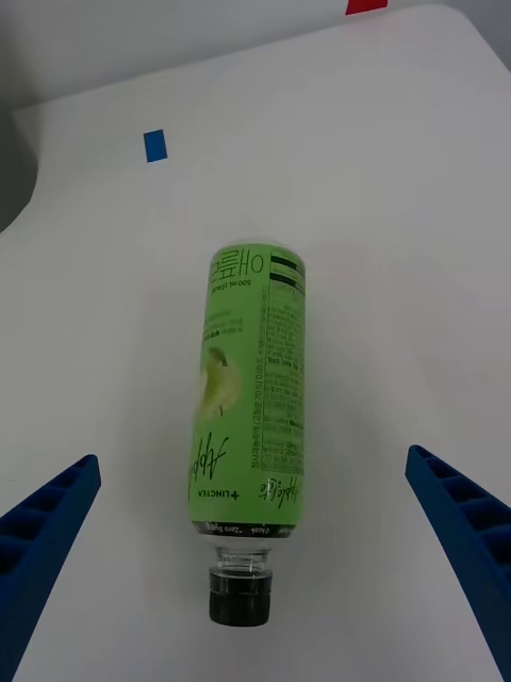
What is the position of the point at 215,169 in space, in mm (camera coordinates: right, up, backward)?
(-31, 151, -362)

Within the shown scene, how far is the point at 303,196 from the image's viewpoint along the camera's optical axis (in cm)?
34.2

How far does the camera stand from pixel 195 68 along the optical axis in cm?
42.0

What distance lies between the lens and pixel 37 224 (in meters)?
0.357

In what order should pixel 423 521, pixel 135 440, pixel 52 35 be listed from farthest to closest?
pixel 52 35 → pixel 135 440 → pixel 423 521

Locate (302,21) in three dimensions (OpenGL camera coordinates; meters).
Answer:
(0.053, 0.328, -0.421)

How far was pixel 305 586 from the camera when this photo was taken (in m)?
0.233

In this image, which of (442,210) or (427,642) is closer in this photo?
(427,642)

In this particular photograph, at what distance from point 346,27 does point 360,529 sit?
47.1 centimetres

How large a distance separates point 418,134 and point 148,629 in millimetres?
415

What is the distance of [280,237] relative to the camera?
0.328 metres

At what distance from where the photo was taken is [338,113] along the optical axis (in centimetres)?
37.6

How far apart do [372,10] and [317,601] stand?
535 millimetres

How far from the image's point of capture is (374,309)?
29.6 cm

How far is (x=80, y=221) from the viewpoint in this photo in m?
0.354

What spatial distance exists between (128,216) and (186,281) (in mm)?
86

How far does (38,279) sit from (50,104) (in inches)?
8.30

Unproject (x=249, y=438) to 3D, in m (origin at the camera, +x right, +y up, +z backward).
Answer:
(-0.001, -0.046, -0.207)

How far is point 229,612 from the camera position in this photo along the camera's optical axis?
0.194 m

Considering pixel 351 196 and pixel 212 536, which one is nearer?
pixel 212 536

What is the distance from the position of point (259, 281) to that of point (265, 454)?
0.316 feet

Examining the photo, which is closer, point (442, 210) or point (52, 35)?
point (442, 210)

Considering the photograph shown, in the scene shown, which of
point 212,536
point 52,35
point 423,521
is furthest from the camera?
point 52,35
